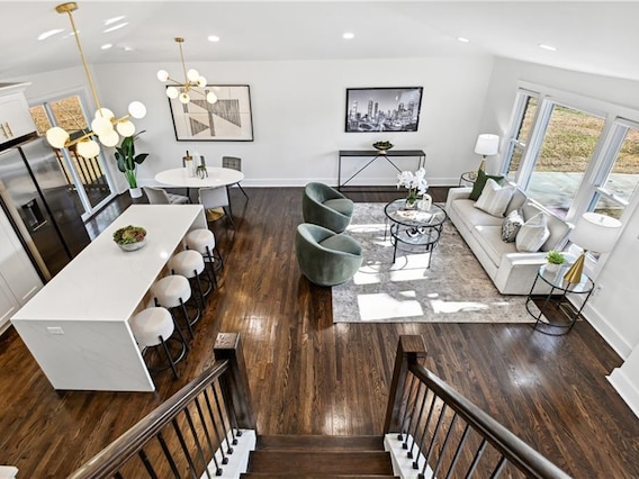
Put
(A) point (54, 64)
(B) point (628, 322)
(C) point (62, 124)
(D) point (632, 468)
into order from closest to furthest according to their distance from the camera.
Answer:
(D) point (632, 468) < (B) point (628, 322) < (A) point (54, 64) < (C) point (62, 124)

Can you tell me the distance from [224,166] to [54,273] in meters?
3.21

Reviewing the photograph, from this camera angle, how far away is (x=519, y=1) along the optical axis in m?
2.38

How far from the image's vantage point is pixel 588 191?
4.08 metres

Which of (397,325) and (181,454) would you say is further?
(397,325)

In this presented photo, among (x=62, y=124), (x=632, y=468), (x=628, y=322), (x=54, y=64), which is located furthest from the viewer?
(x=62, y=124)

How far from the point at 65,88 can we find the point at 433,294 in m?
6.38

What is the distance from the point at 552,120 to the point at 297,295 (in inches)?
167

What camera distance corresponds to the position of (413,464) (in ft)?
6.81

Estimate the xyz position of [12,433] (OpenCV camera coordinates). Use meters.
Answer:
(-2.52, 1.59, 2.74)

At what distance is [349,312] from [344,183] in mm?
3808

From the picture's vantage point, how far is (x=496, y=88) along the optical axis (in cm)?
608

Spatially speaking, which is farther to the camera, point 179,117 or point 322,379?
point 179,117

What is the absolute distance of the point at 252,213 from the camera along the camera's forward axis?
627 cm

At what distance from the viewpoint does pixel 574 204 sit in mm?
4285

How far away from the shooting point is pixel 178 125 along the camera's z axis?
665 centimetres

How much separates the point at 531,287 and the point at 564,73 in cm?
270

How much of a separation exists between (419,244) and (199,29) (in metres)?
4.20

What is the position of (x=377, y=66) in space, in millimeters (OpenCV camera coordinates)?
(1029, -3102, 6215)

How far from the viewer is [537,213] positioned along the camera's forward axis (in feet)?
14.7

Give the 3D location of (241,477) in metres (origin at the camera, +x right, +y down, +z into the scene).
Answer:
(-0.47, 1.41, 2.02)

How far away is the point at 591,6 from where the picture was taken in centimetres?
197

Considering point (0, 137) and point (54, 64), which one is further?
point (54, 64)
